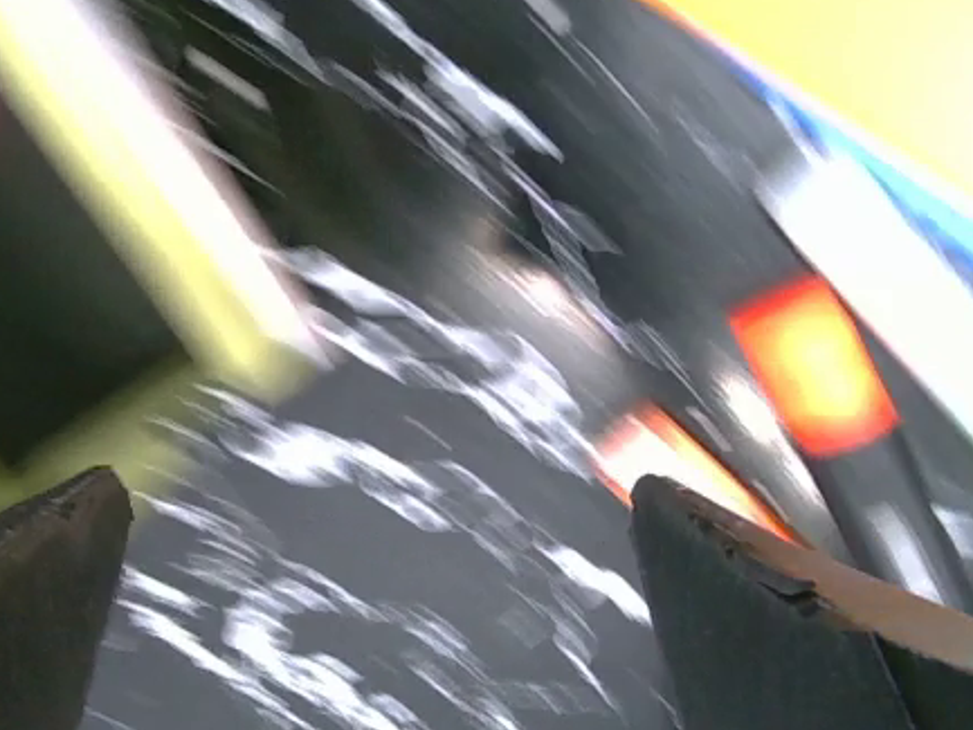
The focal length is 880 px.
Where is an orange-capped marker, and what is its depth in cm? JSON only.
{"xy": [796, 333], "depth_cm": 22.7}
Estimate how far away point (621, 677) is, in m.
0.297
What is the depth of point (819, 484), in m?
0.255
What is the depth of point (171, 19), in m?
0.248
